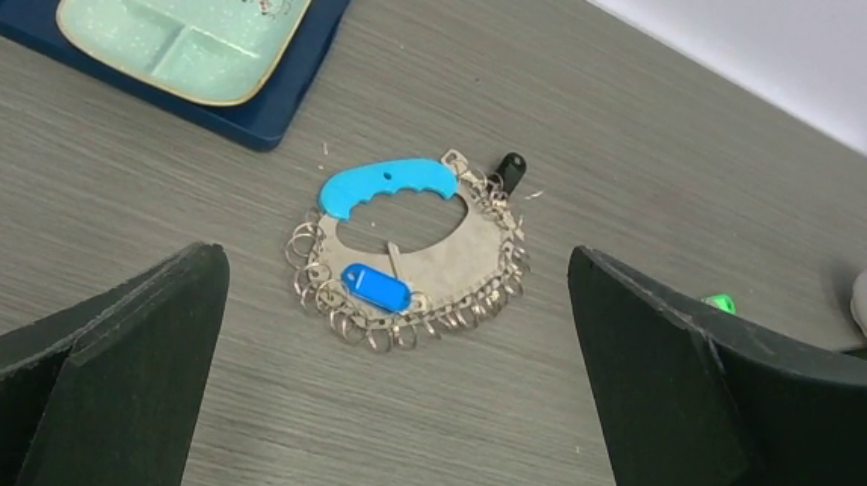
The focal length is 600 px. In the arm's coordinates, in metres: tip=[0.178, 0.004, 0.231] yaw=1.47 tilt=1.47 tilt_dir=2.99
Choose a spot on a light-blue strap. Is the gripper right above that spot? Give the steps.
Light-blue strap: at (387, 186)
Where the gripper would land: (226, 426)
Offset right in the picture ≈ 0.088 m
Offset up in the picture ≈ 0.173 m
Picture right, in the arm's axes = (cos(yaw), sin(yaw)) = (cos(1.47), sin(1.47)) = (0.101, 0.995)
Picture up, in the arm's axes = (-sin(yaw), cos(yaw)) = (-0.995, 0.101)
Move = offset right × picture right + offset up × picture up = 0.088 × (0.101, 0.995) + 0.173 × (-0.995, 0.101) = (-0.163, 0.105) m
Goal = tip + move = (0.178, 0.004) + (-0.163, 0.105) = (0.015, 0.109) m
Distance to move = √((-0.163)² + 0.105²) = 0.194 m
Lined up (within 0.02 m)? 0.194 ≥ 0.02, so no
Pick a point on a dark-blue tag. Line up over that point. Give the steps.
Dark-blue tag: at (375, 286)
Where the gripper would land: (226, 426)
Offset right in the picture ≈ 0.080 m
Offset up in the picture ≈ 0.093 m
Picture right, in the arm's axes = (cos(yaw), sin(yaw)) = (cos(1.47), sin(1.47)) = (0.101, 0.995)
Picture up, in the arm's axes = (-sin(yaw), cos(yaw)) = (-0.995, 0.101)
Move = offset right × picture right + offset up × picture up = 0.080 × (0.101, 0.995) + 0.093 × (-0.995, 0.101) = (-0.084, 0.089) m
Goal = tip + move = (0.178, 0.004) + (-0.084, 0.089) = (0.094, 0.093) m
Distance to move = √((-0.084)² + 0.089²) = 0.122 m
Lined up before moving (within 0.02 m)? 0.122 ≥ 0.02, so no
